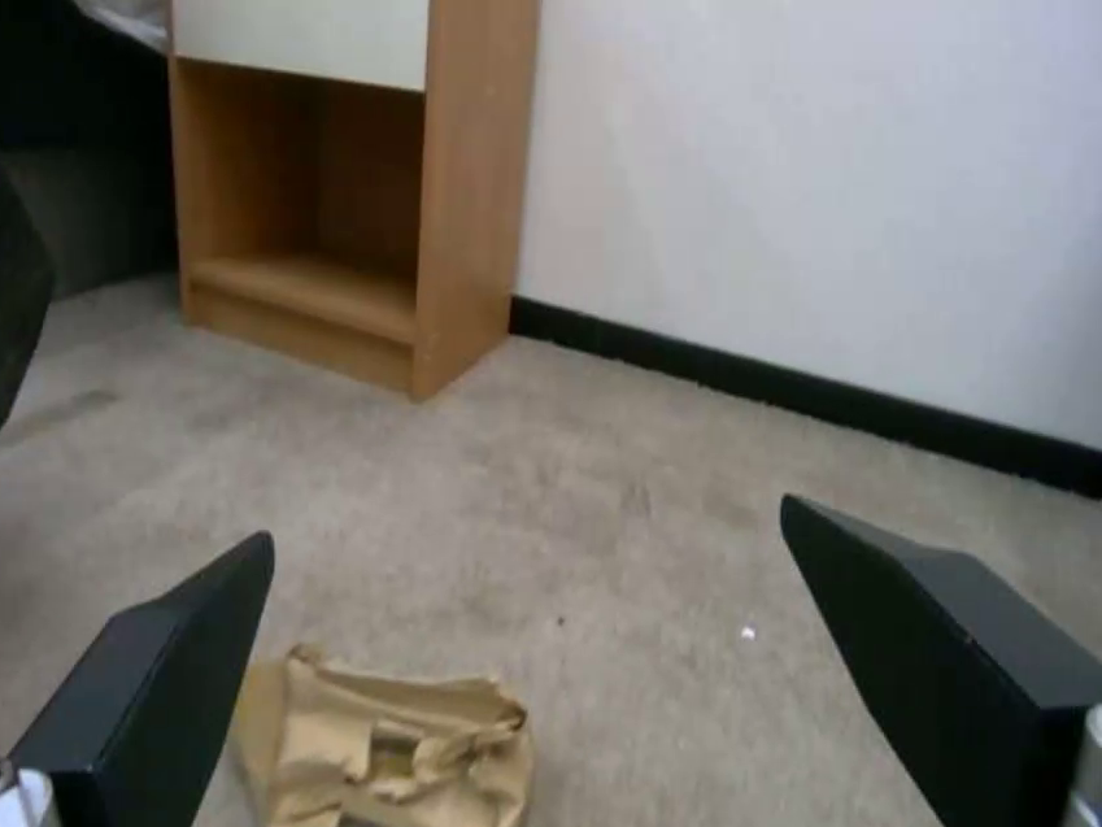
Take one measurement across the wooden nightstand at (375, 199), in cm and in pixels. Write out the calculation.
Real span ≈ 49.7 cm
Edges: (175, 199), (522, 199)
Span in pixels = 522 - 175 = 347 px
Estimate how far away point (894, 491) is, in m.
0.773
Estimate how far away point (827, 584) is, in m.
0.112
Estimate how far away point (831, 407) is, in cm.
91.7
